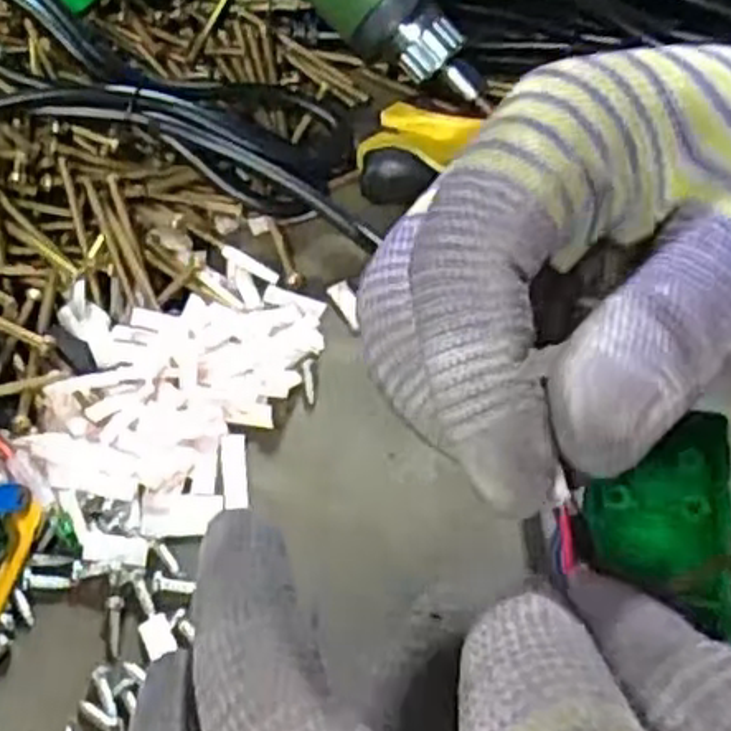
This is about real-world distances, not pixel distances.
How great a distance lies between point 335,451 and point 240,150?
0.110 meters

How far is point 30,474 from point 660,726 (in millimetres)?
186

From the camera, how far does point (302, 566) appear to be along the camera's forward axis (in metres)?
0.283

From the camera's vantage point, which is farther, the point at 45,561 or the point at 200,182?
the point at 200,182

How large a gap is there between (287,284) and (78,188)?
80mm

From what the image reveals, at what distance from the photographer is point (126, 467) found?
29.4 centimetres

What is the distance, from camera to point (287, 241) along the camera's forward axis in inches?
13.97

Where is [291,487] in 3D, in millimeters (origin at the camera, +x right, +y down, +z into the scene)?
(-23, 35, 300)

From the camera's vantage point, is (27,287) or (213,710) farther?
(27,287)

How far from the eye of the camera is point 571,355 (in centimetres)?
18.5

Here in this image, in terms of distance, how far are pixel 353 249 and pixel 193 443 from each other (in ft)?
0.302

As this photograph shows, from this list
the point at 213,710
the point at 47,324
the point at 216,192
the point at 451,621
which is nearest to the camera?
the point at 213,710

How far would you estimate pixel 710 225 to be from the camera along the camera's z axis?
0.195 meters

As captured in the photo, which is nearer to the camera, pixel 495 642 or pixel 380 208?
pixel 495 642

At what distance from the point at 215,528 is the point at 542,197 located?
86 mm

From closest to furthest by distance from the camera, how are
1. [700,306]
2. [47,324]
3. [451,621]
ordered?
[700,306] < [451,621] < [47,324]

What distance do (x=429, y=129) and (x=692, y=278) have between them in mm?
188

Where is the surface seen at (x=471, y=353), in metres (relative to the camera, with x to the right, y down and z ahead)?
(0.018, -0.002, 0.182)

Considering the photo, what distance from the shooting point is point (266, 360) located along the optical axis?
317 millimetres

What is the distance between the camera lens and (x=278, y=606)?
0.551 ft

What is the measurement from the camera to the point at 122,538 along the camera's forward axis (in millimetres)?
283

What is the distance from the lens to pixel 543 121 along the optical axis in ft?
0.642

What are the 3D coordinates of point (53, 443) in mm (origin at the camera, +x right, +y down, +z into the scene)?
(-93, 23, 295)
